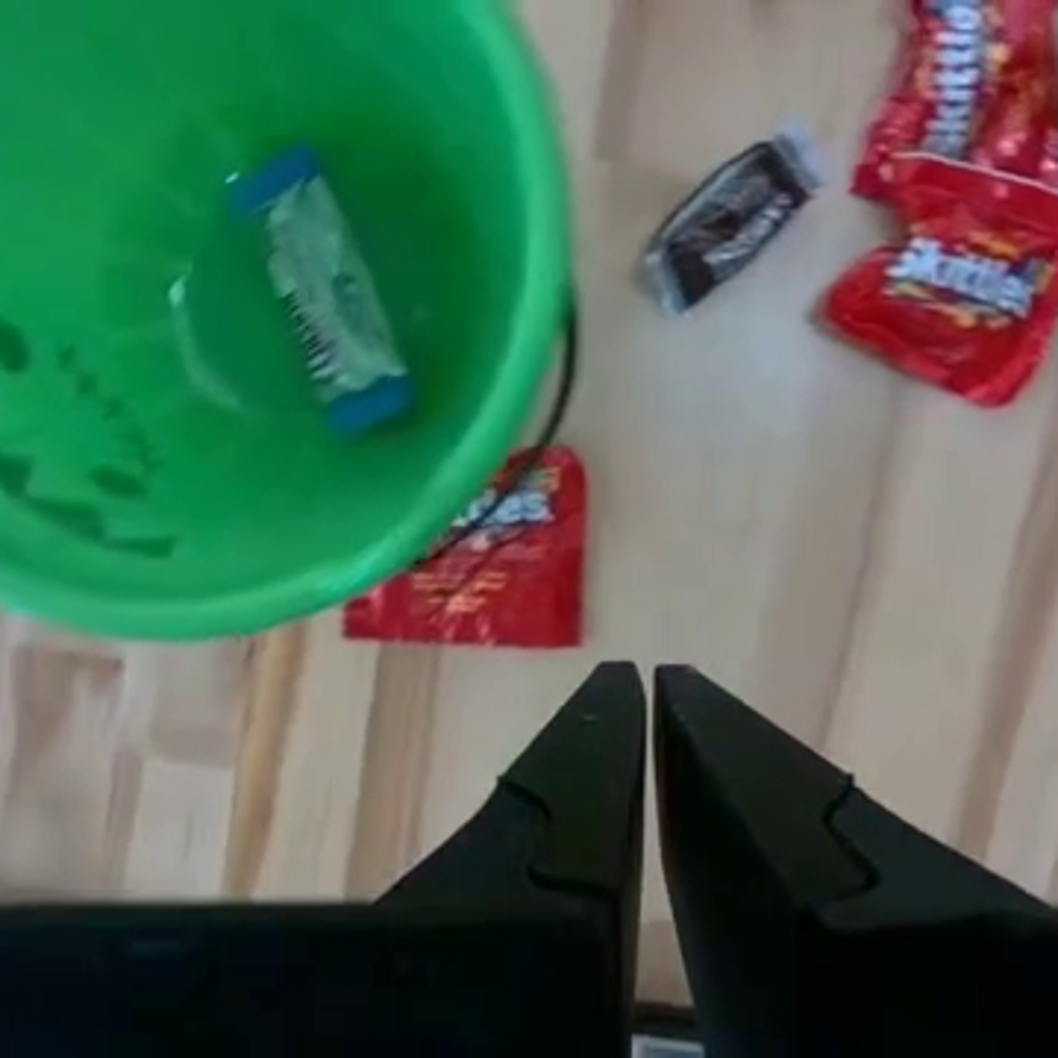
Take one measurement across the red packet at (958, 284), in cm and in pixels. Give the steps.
Physical size ≈ 7.1 cm
Edges: (912, 375), (1015, 177)
Size in pixels = √((1015 − 912)² + (375 − 177)²) = 223 px
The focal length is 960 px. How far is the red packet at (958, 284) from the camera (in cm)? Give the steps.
Depth = focal length × physical size / size in pixels = 960 × 7.1 / 223 = 30.6 cm
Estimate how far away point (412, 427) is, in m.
0.30
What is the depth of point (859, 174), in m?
0.32
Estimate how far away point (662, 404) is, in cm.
33.0
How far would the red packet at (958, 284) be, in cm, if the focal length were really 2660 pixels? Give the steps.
Depth = focal length × physical size / size in pixels = 2660 × 7.1 / 223 = 84.7 cm
